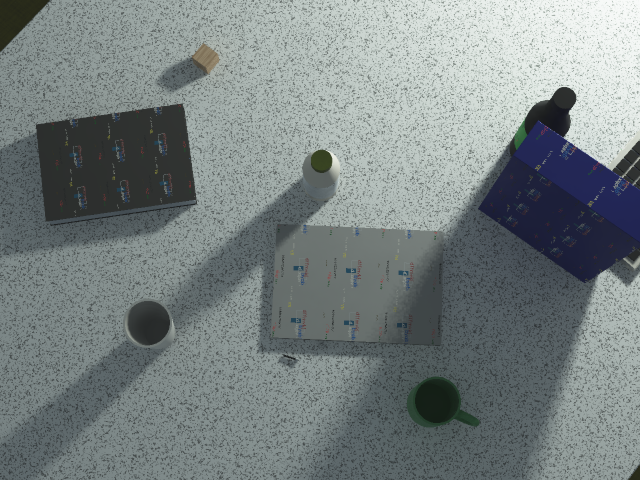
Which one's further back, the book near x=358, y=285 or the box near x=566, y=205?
The book.
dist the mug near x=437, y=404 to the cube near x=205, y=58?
0.62 m.
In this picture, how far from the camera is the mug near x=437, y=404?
1.51 m.
